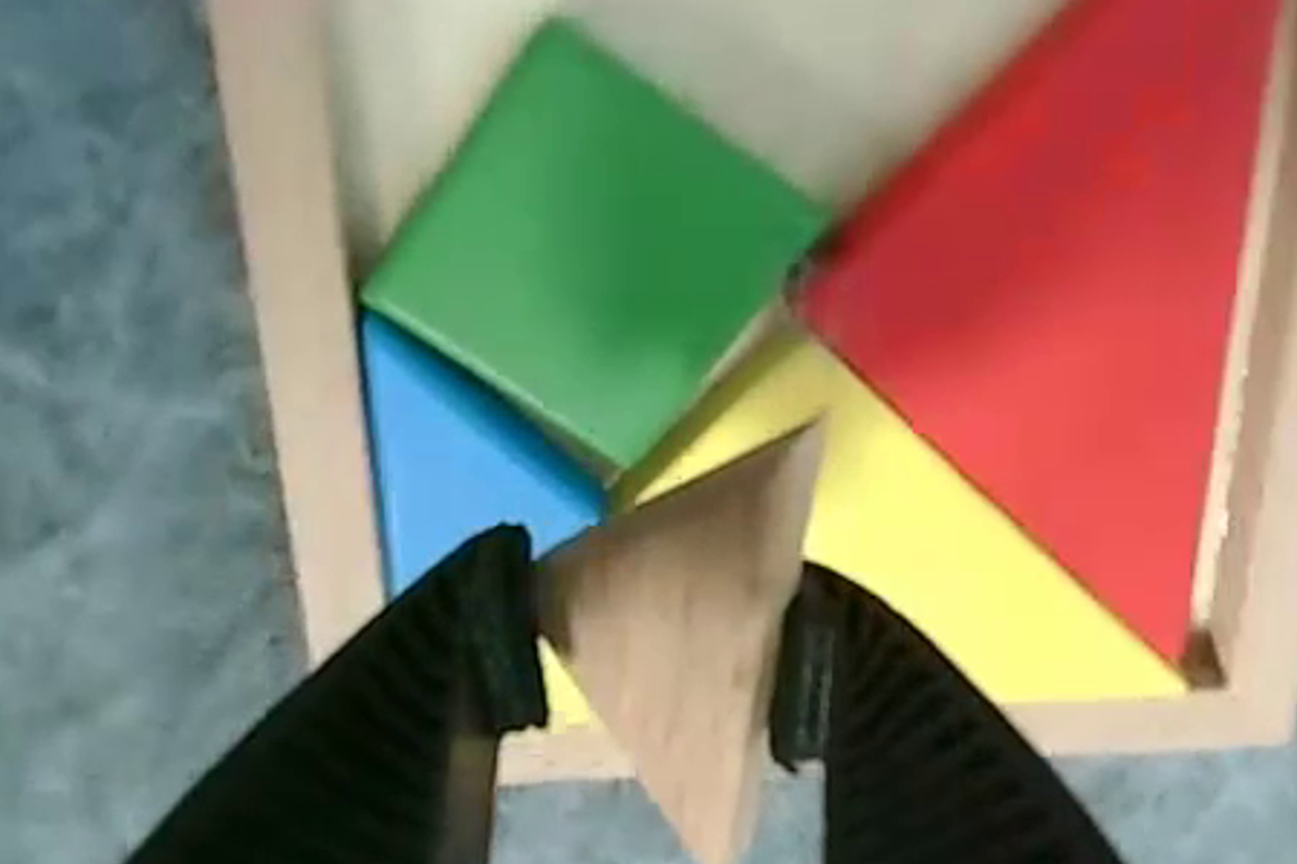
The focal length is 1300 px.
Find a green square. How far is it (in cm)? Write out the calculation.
Pixel: (596, 247)
Edges: (456, 153), (725, 349)
Size in pixels = √((725 − 456)² + (349 − 153)²) = 333 px
Physical size ≈ 3.5 cm
Distance = focal length × physical size ÷ size in pixels = 1300 × 3.5 ÷ 333 = 13.7 cm
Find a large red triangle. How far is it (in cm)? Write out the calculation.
Pixel: (1024, 290)
Edges: (881, 185), (1241, 238)
Size in pixels = √((1241 − 881)² + (238 − 185)²) = 364 px
Physical size ≈ 3.9 cm
Distance = focal length × physical size ÷ size in pixels = 1300 × 3.9 ÷ 364 = 13.9 cm
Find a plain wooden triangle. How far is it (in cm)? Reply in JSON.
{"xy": [665, 602], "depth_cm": 11.2}
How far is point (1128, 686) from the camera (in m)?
0.162
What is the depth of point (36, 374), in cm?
14.3
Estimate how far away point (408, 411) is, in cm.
14.1
